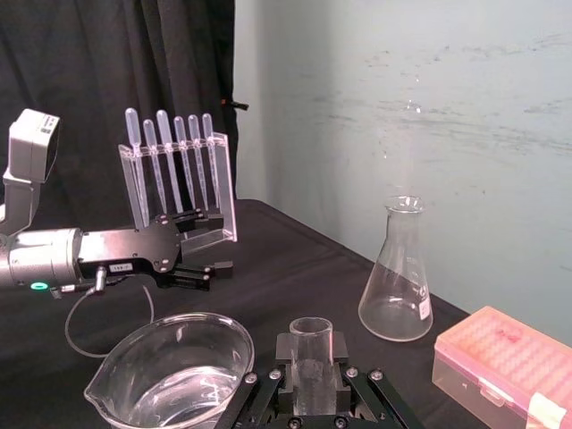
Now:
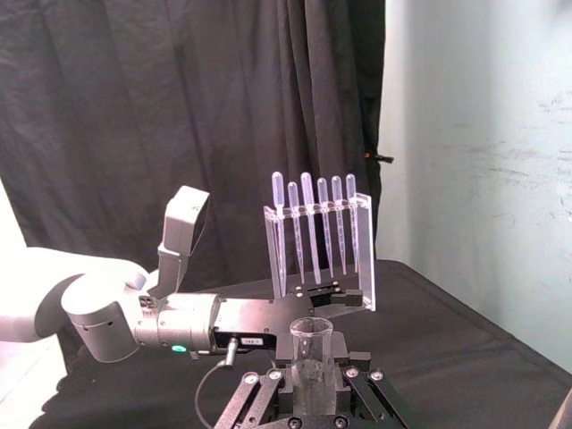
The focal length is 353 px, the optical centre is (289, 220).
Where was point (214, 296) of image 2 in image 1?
[74, 230]
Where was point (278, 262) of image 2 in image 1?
[139, 201]
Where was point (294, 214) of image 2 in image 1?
[152, 152]
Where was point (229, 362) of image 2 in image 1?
[99, 288]
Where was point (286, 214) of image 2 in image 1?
[144, 153]
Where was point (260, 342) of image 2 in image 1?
[130, 267]
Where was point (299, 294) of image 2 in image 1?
[165, 222]
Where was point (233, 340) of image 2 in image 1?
[101, 268]
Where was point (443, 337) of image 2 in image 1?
[293, 254]
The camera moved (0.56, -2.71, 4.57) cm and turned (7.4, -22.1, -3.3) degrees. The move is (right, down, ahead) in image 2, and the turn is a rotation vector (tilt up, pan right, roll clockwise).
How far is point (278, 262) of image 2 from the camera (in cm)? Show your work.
Match in image 1: (139, 201)
Lens distortion: small
With the camera's turn undone = (139, 201) rotated by (-7.4, 22.1, 3.3) degrees = (283, 243)
Shift in y = 243 − 262 = -19 px
Pixels from centre = 243 − 220 = 23 px
Depth = (focal length × move down − pixels from centre × move ahead) ÷ shift = (353 × (-2.71) − 23 × 4.57) ÷ (-19) = (-956.63 − 105.11) ÷ (-19) = -1061.74 ÷ (-19) = 55.9 cm
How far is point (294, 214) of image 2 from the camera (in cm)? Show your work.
Match in image 1: (152, 152)
Lens distortion: small
With the camera's turn undone = (152, 152) rotated by (-7.4, 22.1, 3.3) degrees = (298, 198)
Shift in y = 198 − 214 = -16 px
Pixels from centre = 198 − 220 = -22 px
Depth = (focal length × move down − pixels from centre × move ahead) ÷ shift = (353 × (-2.71) − (-22) × 4.57) ÷ (-16) = (-956.63 − (-100.54)) ÷ (-16) = -856.09 ÷ (-16) = 53.5 cm
